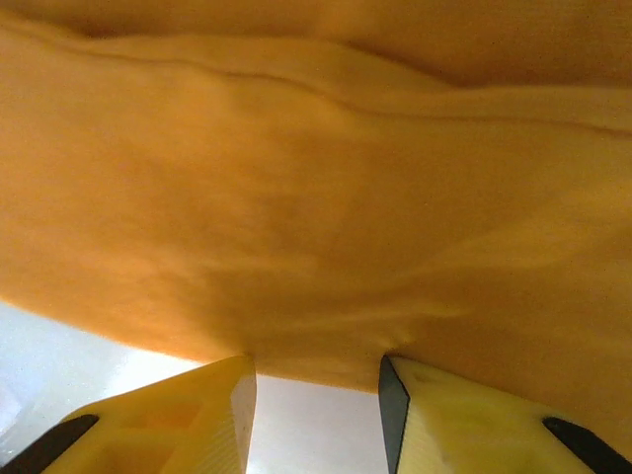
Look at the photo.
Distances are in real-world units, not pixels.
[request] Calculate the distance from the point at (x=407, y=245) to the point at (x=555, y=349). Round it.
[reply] 4cm
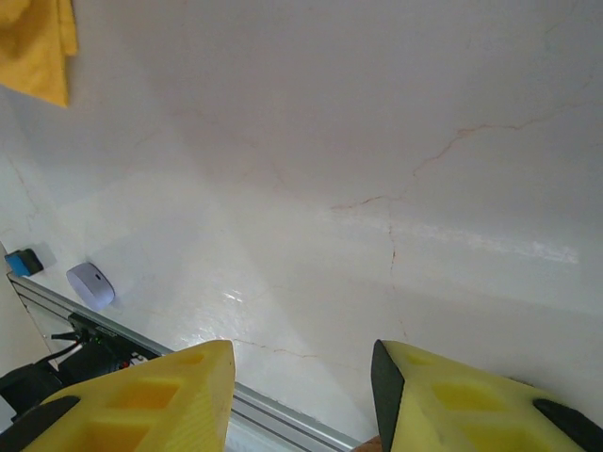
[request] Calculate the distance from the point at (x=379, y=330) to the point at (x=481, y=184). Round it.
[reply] 12cm
